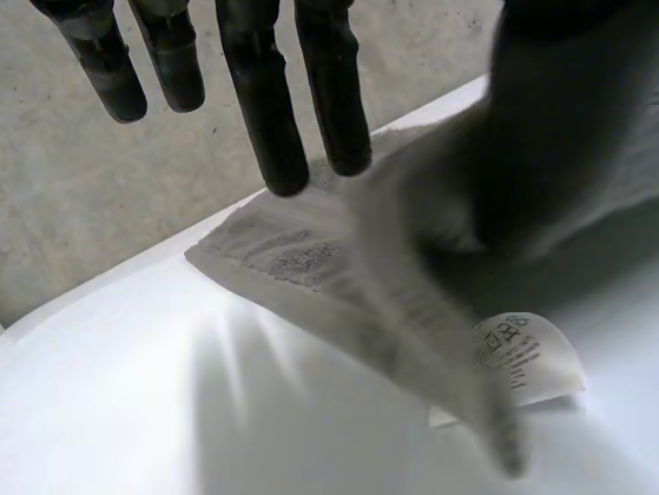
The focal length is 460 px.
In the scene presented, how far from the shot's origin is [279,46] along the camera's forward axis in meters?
0.620

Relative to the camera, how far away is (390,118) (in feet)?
2.261

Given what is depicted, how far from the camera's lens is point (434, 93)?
2.297 feet

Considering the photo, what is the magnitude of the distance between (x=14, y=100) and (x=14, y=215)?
13.9 centimetres

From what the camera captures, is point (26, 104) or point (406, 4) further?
point (406, 4)

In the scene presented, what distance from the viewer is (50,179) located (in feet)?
1.872

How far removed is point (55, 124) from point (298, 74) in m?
0.316

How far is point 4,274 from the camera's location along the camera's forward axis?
57.9 cm

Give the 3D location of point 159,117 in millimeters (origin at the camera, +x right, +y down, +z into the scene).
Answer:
(-220, -169, 592)

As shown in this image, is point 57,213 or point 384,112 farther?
point 384,112

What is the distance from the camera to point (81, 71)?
55.4 centimetres

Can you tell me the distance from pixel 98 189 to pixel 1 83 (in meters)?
0.158

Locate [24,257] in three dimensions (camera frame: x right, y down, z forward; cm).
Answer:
(-39.0, 1.3, 58.2)

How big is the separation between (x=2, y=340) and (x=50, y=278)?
0.319 feet

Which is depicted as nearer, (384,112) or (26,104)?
(26,104)

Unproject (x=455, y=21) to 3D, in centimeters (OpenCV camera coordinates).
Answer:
(18.9, -33.8, 68.6)

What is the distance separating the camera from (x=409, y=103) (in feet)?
2.270

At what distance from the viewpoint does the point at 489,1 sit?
2.282ft

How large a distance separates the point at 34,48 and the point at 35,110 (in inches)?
2.78

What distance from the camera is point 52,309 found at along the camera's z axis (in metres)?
0.555

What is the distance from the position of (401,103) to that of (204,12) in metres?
0.300
